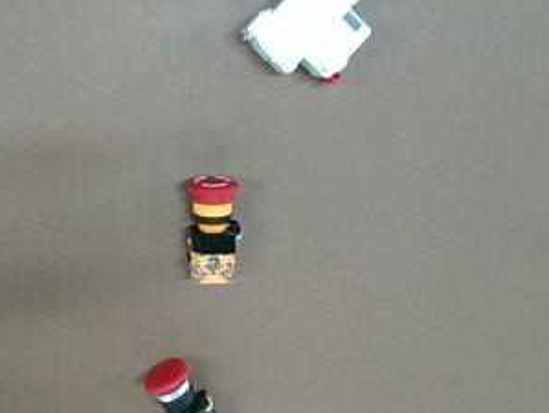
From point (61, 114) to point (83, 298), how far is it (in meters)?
0.144

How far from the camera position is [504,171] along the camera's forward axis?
1.922 ft

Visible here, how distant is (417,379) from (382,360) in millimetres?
35

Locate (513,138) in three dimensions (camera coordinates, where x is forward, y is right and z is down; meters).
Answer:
(0.581, 0.180, -0.052)

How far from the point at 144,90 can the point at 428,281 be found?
27.3 cm

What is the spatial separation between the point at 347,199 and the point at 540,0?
0.660 ft

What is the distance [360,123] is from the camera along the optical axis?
0.556 metres

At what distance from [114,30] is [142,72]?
0.036 m

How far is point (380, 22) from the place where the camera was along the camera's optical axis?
0.542 metres

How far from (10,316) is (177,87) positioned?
222mm

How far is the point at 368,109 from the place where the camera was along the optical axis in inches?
21.83

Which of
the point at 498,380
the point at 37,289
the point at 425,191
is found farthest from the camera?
the point at 498,380

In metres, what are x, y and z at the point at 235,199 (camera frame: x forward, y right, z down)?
(0.550, -0.031, -0.006)

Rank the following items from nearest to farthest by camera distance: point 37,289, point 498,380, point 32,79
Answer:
point 32,79 → point 37,289 → point 498,380

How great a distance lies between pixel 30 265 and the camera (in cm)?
53.0

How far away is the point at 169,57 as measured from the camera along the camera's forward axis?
0.518 meters

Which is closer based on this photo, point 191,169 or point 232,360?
point 191,169

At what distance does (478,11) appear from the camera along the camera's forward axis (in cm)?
55.5

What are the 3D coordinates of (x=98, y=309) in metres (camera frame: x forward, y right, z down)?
(0.547, -0.139, 0.081)

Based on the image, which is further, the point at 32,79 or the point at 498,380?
the point at 498,380

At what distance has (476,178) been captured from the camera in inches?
22.96

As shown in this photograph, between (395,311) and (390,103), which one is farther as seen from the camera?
(395,311)

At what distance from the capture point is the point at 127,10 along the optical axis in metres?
0.505
